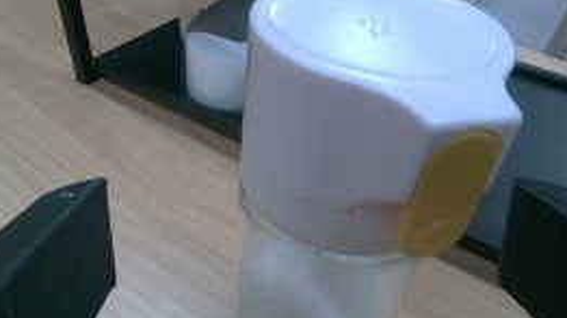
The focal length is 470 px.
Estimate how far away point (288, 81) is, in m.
0.094
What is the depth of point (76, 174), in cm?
24.8
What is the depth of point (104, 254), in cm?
9.2
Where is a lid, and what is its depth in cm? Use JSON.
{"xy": [381, 120], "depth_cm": 8.5}
